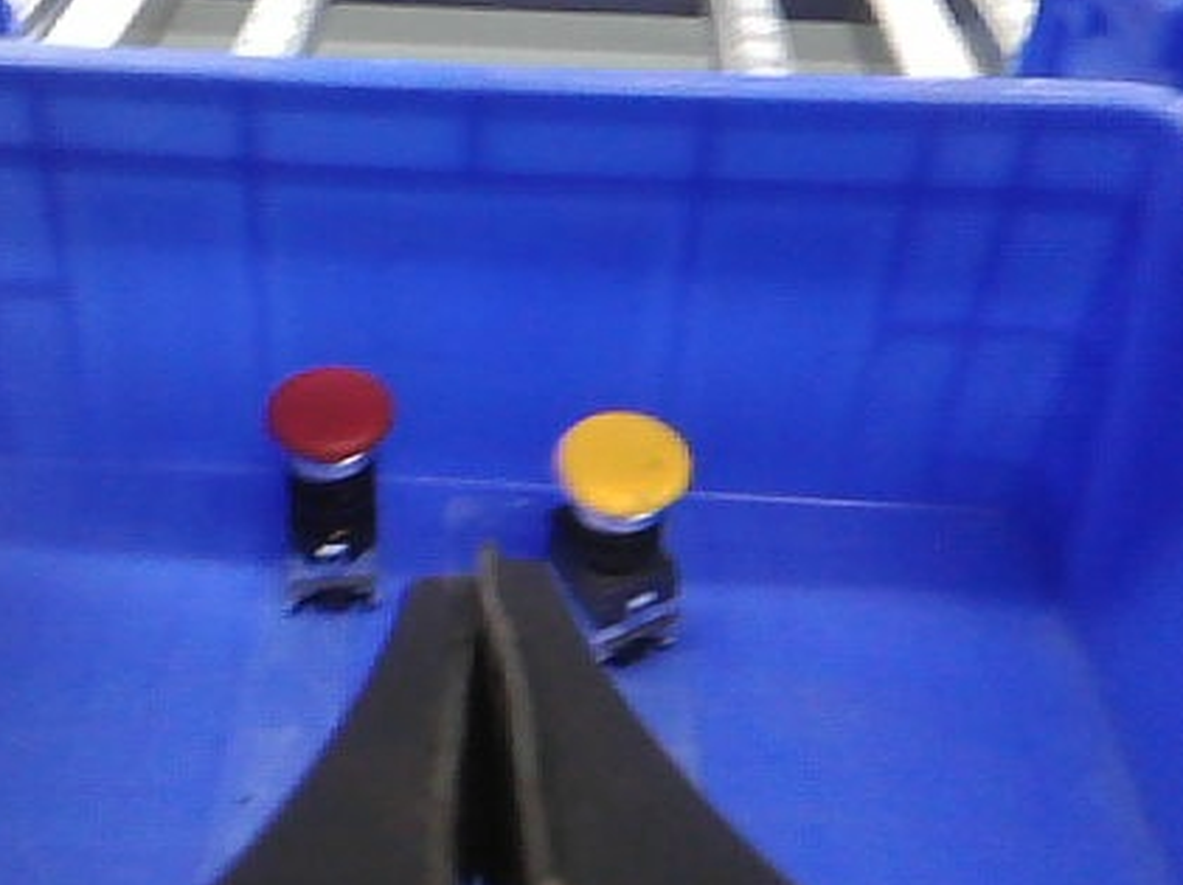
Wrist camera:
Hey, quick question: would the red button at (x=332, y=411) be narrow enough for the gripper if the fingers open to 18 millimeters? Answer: No
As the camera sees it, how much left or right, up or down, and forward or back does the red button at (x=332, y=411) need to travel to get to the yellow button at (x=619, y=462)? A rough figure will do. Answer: Right: 82 millimeters / down: 13 millimeters / back: 19 millimeters
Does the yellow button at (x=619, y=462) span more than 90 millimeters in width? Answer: No
